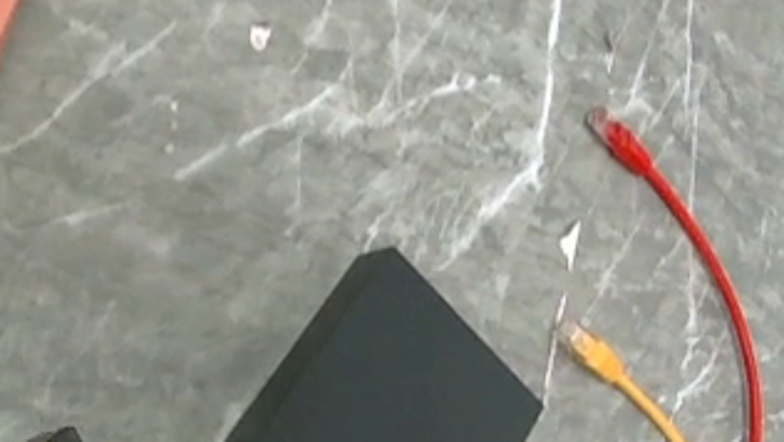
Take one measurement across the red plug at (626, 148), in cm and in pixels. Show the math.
Actual size: about 4.5 cm
Endpoints: (590, 111), (651, 173)
Size in the image = sqrt((651 - 590)^2 + (173 - 111)^2) = 87 px
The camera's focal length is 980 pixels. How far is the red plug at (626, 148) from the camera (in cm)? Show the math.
Depth = focal length * actual size / size in the image = 980 * 4.5 / 87 = 50.7 cm
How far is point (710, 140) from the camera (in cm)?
53.0
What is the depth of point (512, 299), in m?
0.44
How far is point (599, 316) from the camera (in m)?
0.47
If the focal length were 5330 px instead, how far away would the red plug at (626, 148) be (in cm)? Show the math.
Depth = focal length * actual size / size in the image = 5330 * 4.5 / 87 = 275.7 cm
